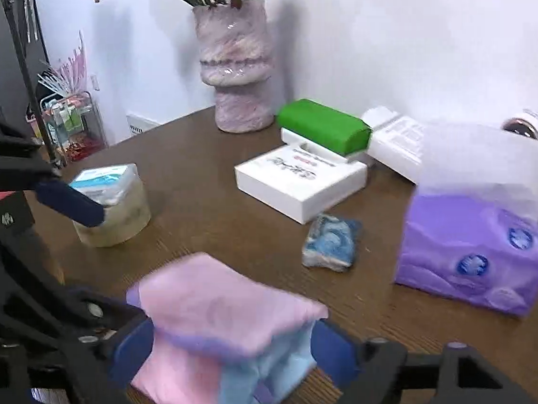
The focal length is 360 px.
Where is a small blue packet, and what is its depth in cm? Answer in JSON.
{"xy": [329, 247], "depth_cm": 31.3}
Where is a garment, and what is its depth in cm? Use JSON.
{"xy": [231, 352], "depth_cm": 20.1}
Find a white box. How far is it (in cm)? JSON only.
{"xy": [303, 178], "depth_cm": 38.8}
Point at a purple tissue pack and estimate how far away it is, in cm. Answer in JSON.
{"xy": [467, 249], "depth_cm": 22.4}
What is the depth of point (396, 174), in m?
0.423
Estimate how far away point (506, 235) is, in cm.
21.1
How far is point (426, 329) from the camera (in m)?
0.244
